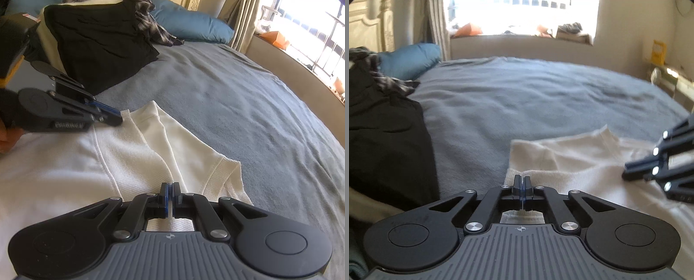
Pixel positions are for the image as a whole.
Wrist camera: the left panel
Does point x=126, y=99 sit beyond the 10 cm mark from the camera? yes
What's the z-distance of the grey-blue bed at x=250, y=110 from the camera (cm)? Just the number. 35.8
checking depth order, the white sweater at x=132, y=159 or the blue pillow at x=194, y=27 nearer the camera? white sweater
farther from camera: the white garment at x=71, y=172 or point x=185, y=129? point x=185, y=129
